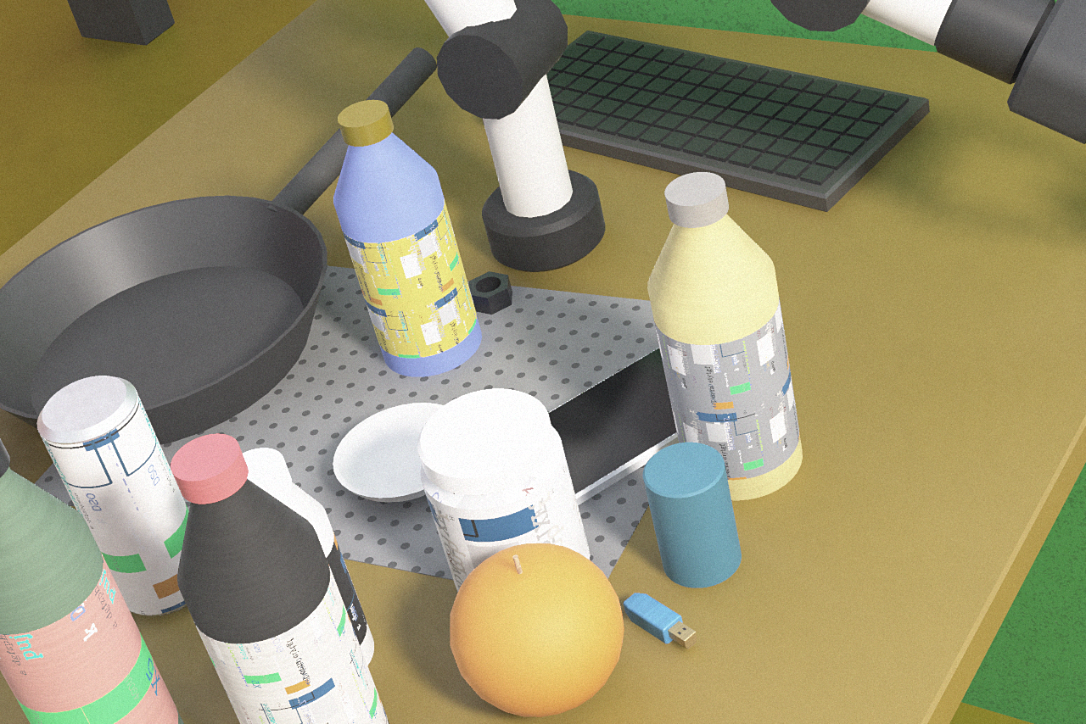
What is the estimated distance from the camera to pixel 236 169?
1.365 metres

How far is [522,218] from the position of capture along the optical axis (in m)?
1.163

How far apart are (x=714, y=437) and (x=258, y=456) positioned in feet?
0.785

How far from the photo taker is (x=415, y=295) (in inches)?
42.13

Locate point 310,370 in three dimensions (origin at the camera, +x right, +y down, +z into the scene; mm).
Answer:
(-147, 6, 1137)

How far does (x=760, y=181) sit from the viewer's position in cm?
118.2

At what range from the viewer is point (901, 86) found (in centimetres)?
126.5

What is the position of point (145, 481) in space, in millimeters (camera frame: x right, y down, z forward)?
(-207, 62, 933)

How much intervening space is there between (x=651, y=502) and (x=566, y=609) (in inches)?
3.61

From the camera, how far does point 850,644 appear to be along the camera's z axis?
0.868 m

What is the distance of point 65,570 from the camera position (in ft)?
2.637

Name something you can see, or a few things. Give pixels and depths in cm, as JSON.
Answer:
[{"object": "bottle", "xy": [403, 247], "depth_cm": 105.0}, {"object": "pan", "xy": [181, 297], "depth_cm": 122.9}]

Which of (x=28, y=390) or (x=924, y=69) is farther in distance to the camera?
(x=924, y=69)

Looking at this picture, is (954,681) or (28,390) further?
(28,390)

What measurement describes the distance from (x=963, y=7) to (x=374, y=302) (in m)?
0.383

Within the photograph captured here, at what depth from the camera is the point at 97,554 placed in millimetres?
830

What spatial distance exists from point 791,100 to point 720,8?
0.169m

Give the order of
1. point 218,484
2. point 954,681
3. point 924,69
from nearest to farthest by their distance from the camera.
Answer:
point 218,484 < point 954,681 < point 924,69
